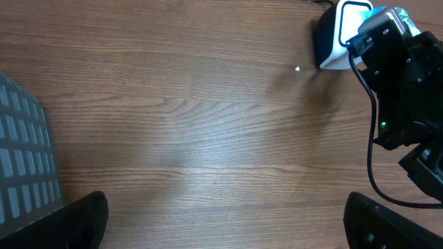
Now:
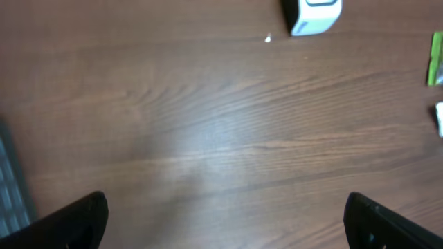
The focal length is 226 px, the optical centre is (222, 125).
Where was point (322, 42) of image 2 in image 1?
[346, 78]
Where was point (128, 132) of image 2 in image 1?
[160, 138]
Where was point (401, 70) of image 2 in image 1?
hidden
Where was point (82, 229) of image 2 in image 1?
on the gripper
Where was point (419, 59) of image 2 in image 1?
hidden
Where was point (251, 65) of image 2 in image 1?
[280, 90]
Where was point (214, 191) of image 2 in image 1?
[232, 204]
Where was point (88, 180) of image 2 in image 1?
[117, 179]
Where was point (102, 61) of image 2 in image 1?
[144, 67]
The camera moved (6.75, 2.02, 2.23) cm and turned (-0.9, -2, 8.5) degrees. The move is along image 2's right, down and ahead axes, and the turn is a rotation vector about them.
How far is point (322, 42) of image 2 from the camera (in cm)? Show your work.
Match in image 1: (346, 78)
Lens distortion: small
Without the rotation = (346, 78) rotated by (0.9, 2, -8.5) degrees = (348, 54)
Parallax in x = 348 − 322 = 26 px
Pixels from centre = 348 − 222 = 126 px
Depth = (focal length × move right − pixels from centre × move ahead) ÷ parallax = (226 × 6.75 − 126 × 2.23) ÷ 26 = (1525.5 − 280.98) ÷ 26 = 1244.52 ÷ 26 = 47.9 cm
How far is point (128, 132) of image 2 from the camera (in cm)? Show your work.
Match in image 1: (160, 138)
Lens distortion: small
Without the rotation = (160, 138) rotated by (0.9, 2, -8.5) degrees = (171, 143)
Parallax in x = 171 − 128 = 43 px
Pixels from centre = 171 − 222 = -51 px
Depth = (focal length × move right − pixels from centre × move ahead) ÷ parallax = (226 × 6.75 − (-51) × 2.23) ÷ 43 = (1525.5 − (-113.73)) ÷ 43 = 1639.23 ÷ 43 = 38.1 cm
